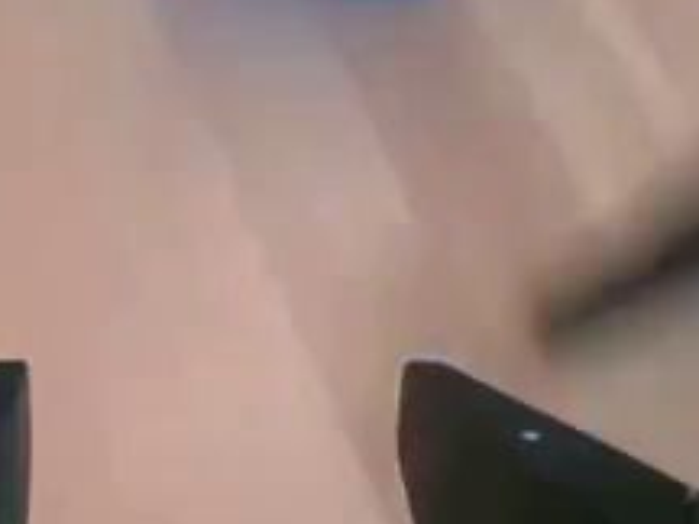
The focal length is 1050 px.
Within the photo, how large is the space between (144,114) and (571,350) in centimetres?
14.3

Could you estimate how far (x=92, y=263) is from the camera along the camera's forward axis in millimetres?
302

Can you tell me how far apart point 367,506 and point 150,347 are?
0.07 m

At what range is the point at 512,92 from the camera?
1.127ft

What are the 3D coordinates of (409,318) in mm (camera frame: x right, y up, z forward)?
(16, -16, 314)

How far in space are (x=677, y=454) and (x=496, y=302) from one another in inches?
2.46

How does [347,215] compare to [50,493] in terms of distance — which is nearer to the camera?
[50,493]

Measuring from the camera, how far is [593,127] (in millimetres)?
344

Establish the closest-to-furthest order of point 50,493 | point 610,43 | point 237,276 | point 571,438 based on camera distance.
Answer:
1. point 571,438
2. point 50,493
3. point 237,276
4. point 610,43

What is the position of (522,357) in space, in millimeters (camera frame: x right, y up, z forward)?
(47, -27, 315)

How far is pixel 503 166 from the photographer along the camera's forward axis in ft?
1.10

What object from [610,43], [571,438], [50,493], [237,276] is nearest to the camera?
[571,438]

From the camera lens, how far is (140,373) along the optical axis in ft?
0.97

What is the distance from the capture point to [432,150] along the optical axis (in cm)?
33.3

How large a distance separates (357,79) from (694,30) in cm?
11.0

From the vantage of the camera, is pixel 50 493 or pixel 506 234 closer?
pixel 50 493

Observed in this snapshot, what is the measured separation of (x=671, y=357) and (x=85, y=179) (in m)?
0.18

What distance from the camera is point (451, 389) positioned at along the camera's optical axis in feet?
0.33

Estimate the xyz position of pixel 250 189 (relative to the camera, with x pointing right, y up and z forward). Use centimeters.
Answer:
(-3.1, 2.2, 31.8)

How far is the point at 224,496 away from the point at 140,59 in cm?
13.8

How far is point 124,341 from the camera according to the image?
0.30 metres

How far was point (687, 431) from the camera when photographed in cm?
31.6

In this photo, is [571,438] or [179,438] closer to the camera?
[571,438]
